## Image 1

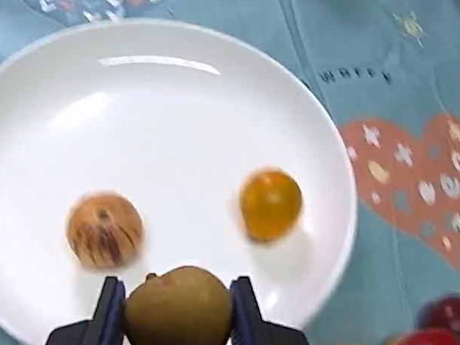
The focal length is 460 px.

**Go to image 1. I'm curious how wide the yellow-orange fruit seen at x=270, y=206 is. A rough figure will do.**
about 4 cm

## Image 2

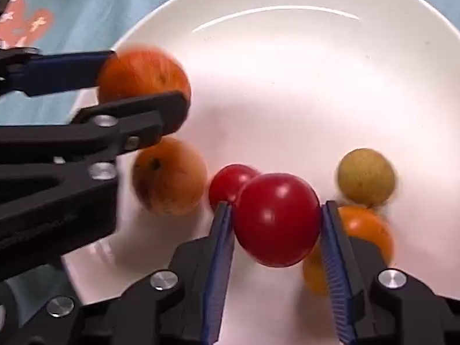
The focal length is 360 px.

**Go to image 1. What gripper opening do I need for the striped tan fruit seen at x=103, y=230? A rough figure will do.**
about 4 cm

